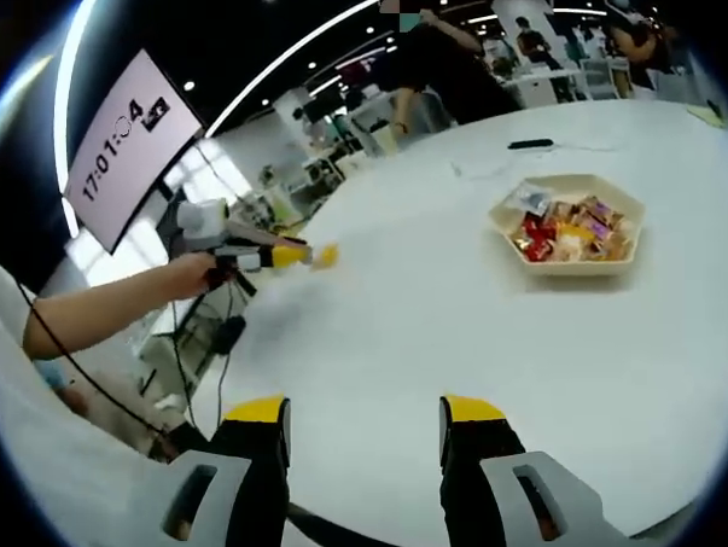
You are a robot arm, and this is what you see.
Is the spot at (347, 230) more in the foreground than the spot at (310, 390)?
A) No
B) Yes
A
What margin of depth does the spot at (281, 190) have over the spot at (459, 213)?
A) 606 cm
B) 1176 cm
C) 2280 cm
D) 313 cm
D
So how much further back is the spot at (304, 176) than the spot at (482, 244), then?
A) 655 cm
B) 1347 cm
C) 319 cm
C
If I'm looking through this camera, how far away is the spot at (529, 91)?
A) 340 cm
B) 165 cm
B
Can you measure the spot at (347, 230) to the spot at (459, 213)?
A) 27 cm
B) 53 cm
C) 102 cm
A
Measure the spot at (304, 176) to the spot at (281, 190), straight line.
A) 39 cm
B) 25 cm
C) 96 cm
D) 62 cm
A
